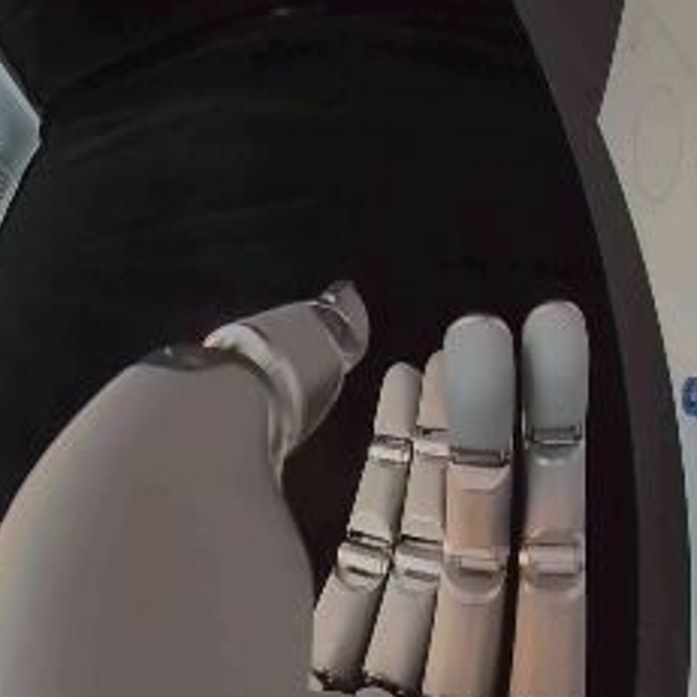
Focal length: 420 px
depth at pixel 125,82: 1.301m
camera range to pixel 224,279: 0.813m
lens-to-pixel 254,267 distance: 0.813m
